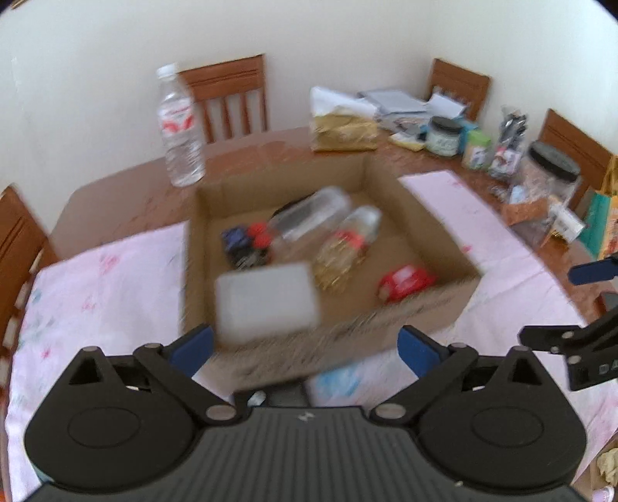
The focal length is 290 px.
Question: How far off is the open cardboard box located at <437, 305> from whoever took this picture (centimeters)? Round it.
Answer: ~22 centimeters

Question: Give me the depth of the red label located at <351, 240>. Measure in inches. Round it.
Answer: ~11 inches

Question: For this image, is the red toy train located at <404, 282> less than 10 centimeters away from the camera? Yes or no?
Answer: no

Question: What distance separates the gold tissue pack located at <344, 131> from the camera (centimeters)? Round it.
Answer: ~52 centimeters

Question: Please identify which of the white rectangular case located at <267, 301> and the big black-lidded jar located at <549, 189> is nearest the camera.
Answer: the white rectangular case

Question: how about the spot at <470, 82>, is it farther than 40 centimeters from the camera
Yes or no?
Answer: yes

